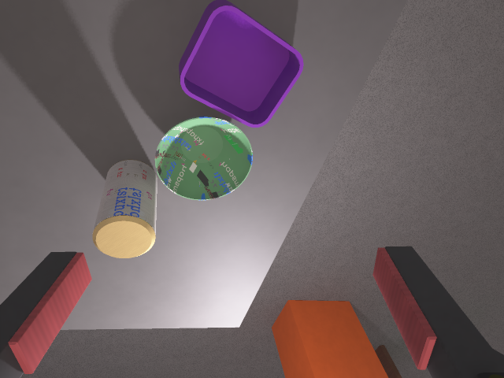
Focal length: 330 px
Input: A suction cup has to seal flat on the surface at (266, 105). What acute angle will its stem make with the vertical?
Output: 90°.
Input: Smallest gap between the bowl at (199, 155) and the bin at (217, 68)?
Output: 5 mm.
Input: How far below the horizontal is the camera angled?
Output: 51°.
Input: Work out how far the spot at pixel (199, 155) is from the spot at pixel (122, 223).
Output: 150 mm.
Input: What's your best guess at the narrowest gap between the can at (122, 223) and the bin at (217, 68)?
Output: 124 mm.
